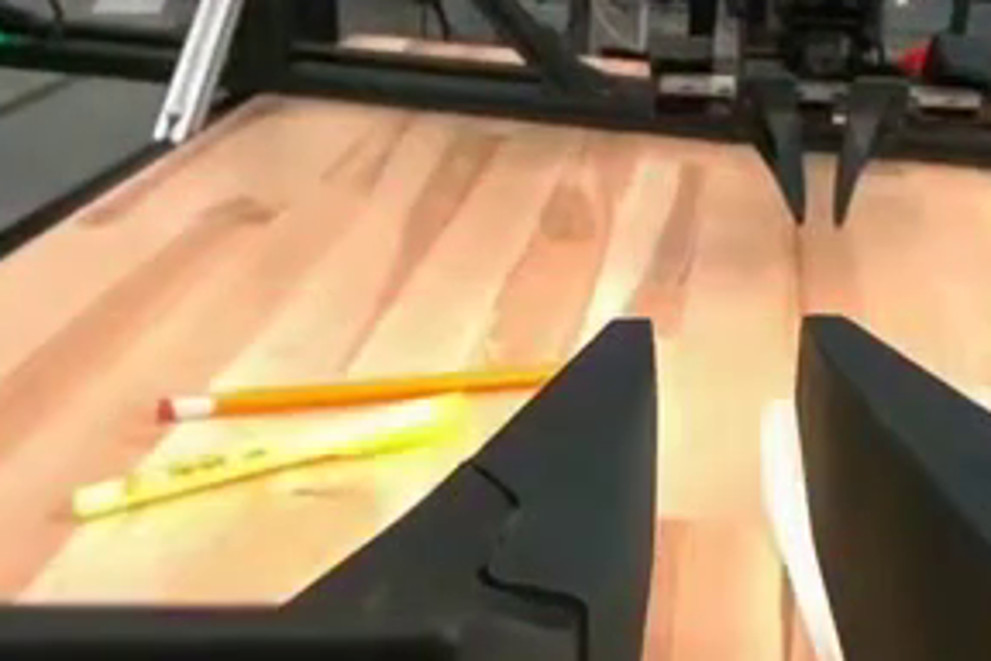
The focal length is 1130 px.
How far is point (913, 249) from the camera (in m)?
0.612
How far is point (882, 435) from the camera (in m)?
0.083
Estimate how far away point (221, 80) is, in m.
0.773
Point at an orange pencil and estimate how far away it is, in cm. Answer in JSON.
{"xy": [256, 401], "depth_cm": 42.1}
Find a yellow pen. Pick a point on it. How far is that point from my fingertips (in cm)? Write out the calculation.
Where the fingertips would meet: at (753, 376), depth: about 10.9 cm
Yellow pen: at (411, 428), depth: about 41.4 cm
Forward = object depth - fingertip depth = 41.4 - 10.9 = 30.5 cm
Right of the fingertips: about -9.7 cm
Down from the fingertips: about 7.2 cm
Straight-line distance = sqrt(forward^2 + right^2 + down^2) = sqrt(30.5^2 + (-9.7)^2 + 7.2^2) = 32.8 cm
